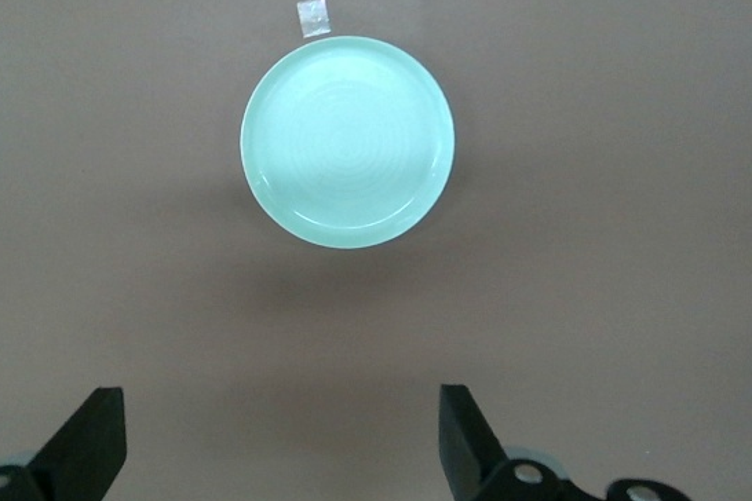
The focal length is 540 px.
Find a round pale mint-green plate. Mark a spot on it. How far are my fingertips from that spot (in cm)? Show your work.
Where the fingertips would meet: pixel (282, 397), depth ≈ 16.4 cm
Round pale mint-green plate: pixel (346, 128), depth ≈ 46.7 cm
Forward = object depth - fingertip depth = 46.7 - 16.4 = 30.3 cm
Right of the fingertips ≈ 3.7 cm
Down from the fingertips ≈ -12.1 cm
Straight-line distance = √(forward² + right² + down²) = √(30.3² + 3.7² + (-12.1)²) = 32.8 cm
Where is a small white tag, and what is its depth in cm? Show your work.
Position in the image: (313, 10)
Edges: (310, 1), (317, 34)
Apparent span = √((317 - 310)² + (34 - 1)²) = 34 px
True span ≈ 2.8 cm
Depth = focal length · true span / apparent span = 540 · 2.8 / 34 = 44.5 cm
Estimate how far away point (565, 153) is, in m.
0.471
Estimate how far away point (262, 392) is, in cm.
53.2
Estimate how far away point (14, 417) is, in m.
0.544
